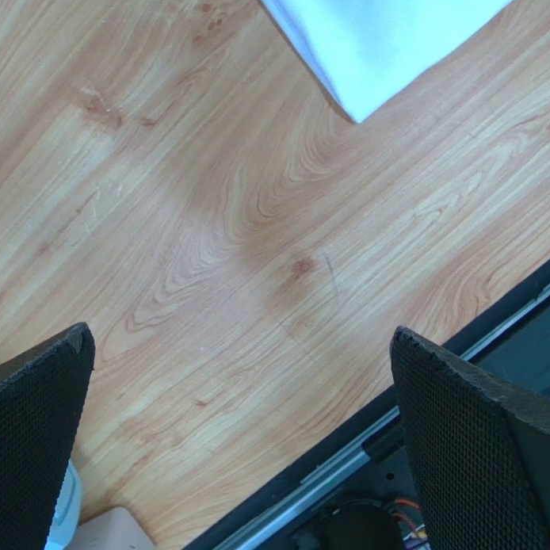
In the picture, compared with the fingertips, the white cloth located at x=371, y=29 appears higher.
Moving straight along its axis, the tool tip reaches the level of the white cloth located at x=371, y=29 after 23 centimeters.
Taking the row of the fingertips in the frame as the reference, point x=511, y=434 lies below it.
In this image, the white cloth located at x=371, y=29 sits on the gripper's right.
